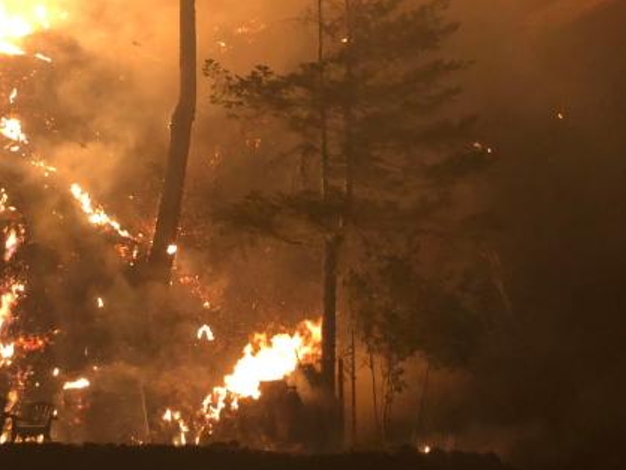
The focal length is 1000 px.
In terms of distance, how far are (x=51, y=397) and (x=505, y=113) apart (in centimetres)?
1579

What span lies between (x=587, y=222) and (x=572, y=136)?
2.86 metres

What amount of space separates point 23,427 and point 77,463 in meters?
3.31

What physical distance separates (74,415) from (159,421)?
6.78 ft

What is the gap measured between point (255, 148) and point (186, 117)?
690 cm

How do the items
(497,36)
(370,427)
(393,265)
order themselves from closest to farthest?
(393,265) < (370,427) < (497,36)

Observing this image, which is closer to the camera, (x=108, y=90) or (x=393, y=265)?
(x=393, y=265)

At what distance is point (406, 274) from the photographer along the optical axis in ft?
68.4

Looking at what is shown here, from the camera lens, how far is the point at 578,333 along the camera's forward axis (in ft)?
83.7

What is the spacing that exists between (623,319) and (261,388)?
30.1ft

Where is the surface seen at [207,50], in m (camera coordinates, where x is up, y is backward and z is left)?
(6.66, -35.74, 3.78)

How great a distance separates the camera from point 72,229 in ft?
82.2

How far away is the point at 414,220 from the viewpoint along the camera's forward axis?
2229 cm

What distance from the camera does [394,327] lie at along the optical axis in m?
20.4

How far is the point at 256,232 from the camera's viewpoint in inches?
862

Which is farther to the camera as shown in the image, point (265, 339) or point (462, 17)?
point (462, 17)

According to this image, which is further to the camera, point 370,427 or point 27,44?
point 27,44

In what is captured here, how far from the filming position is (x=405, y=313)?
822 inches

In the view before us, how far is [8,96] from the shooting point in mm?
29638

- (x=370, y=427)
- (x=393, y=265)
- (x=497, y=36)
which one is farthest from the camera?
(x=497, y=36)

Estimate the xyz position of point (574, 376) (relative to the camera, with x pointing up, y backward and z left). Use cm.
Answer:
(-321, -2498, -596)

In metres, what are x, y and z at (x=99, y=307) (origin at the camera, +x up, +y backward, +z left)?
(-1.72, -23.50, 5.02)

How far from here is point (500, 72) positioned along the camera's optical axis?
31.1 m
